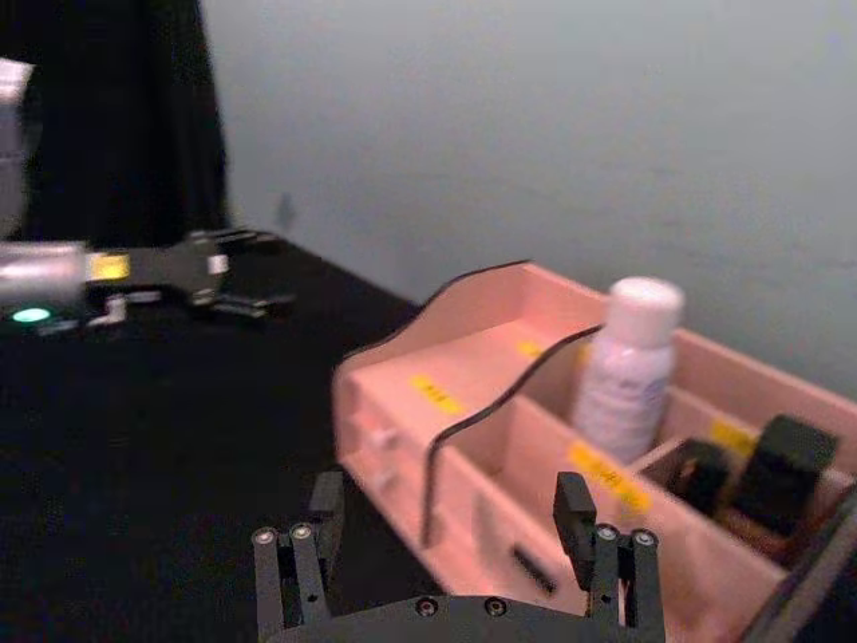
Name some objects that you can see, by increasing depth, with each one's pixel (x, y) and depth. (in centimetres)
- black box: [784, 470]; 22.6 cm
- white bottle: [619, 407]; 28.0 cm
- pink storage box: [454, 425]; 31.4 cm

